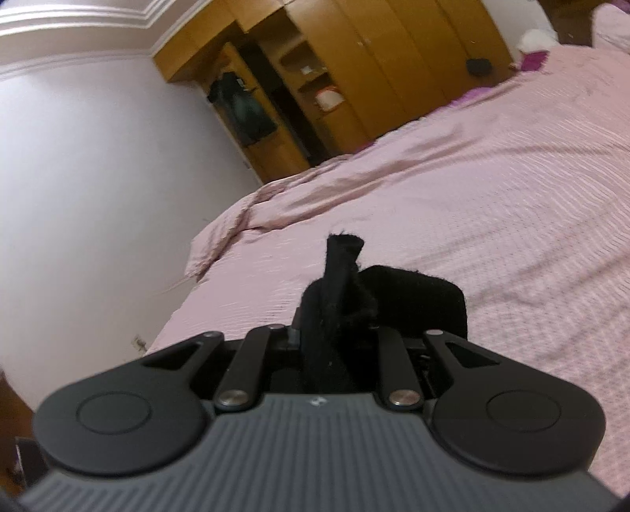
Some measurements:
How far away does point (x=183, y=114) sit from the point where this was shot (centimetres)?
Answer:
~265.7 cm
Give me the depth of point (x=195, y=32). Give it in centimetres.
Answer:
~221.0 cm
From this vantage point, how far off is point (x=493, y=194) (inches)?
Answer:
~16.7 in
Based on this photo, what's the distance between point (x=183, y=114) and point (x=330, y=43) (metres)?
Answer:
~1.678 m
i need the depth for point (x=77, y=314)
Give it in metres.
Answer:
~1.243 m
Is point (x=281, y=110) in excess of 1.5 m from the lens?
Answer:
Yes
